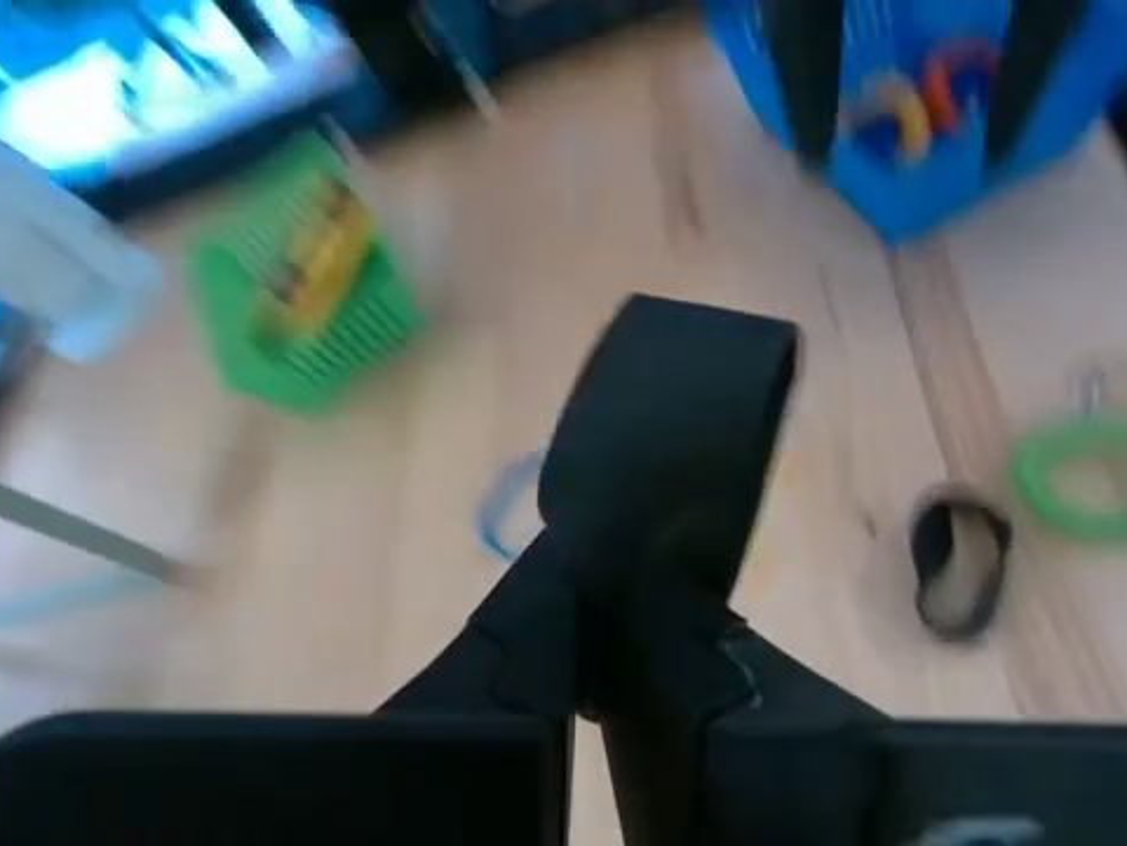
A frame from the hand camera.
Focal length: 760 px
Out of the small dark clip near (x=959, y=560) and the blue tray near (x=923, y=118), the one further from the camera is the blue tray.
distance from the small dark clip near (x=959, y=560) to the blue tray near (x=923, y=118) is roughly 19 cm
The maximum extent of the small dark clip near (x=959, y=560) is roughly 5 cm.
